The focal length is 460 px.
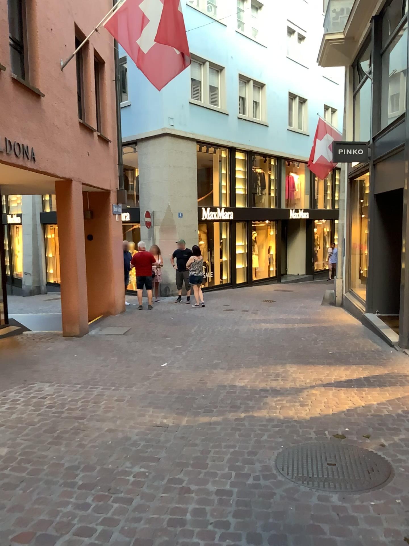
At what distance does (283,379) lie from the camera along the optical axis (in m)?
4.82

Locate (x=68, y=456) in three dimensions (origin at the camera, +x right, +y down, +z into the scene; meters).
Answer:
(-0.88, 1.23, 2.96)

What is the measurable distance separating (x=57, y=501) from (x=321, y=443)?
1774 millimetres

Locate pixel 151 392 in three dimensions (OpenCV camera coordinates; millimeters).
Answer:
(-509, 1218, 4426)

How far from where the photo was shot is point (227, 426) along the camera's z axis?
11.6ft

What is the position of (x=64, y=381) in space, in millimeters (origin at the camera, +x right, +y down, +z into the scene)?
(-1439, 1181, 4688)

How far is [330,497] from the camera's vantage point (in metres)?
2.46

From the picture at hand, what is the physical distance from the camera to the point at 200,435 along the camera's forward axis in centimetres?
337

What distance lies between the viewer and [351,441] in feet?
10.5

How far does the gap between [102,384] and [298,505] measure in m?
2.75

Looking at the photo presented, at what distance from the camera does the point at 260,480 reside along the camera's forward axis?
2.68 metres

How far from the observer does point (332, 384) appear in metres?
4.61

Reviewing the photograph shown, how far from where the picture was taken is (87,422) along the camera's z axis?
11.7 ft

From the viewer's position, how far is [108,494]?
2.50 m

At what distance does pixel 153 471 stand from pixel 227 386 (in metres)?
1.94
